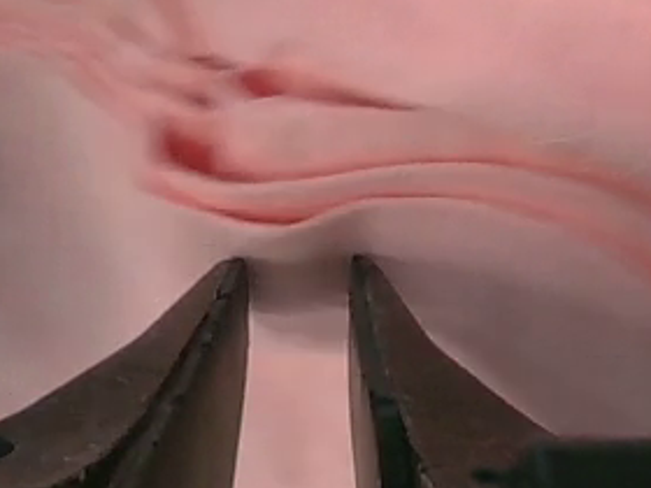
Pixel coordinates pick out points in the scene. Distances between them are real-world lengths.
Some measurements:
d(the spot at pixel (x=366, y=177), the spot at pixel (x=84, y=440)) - 7 cm
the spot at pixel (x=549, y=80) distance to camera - 12 cm
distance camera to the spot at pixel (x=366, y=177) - 14 cm
